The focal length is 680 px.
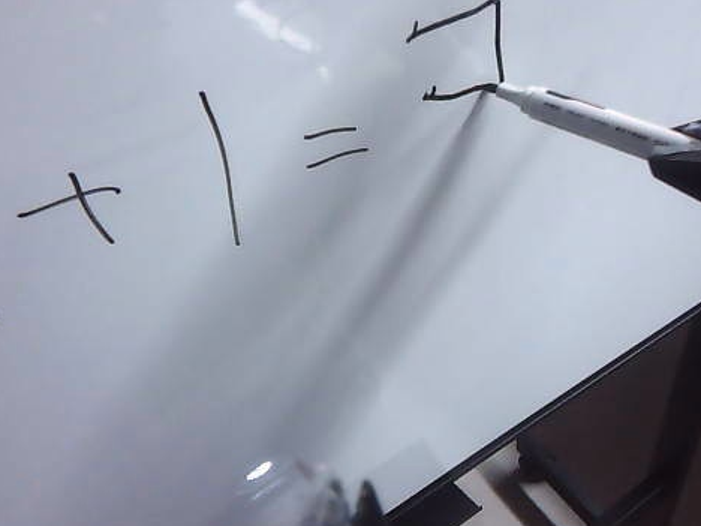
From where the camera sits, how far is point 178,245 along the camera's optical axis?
0.283 m

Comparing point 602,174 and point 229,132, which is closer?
point 229,132

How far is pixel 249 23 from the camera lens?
24.8cm

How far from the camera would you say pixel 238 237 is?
29.7 centimetres

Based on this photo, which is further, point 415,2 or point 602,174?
point 602,174

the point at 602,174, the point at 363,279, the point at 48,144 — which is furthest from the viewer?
the point at 602,174

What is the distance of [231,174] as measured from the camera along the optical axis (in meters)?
0.278

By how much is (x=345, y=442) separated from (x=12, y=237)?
0.237m

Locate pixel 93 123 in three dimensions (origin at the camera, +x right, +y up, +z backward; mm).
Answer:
(-87, 48, -240)

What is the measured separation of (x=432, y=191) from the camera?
344 mm

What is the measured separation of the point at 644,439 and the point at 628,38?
1064 millimetres

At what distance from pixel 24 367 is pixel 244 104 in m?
0.132

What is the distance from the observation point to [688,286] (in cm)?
57.5

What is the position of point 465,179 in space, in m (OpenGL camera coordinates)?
(0.060, 0.044, -0.352)

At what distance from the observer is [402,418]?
439 mm

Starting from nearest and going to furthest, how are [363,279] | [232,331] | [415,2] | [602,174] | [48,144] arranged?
[48,144], [415,2], [232,331], [363,279], [602,174]

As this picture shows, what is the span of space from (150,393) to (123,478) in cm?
5.0

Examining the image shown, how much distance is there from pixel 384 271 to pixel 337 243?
39 millimetres

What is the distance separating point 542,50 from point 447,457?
0.301 metres

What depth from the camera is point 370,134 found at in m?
0.303

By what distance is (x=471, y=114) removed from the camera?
0.330m

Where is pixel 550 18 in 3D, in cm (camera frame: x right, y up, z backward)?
(9.8, 12.0, -32.3)

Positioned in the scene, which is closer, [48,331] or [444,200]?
[48,331]
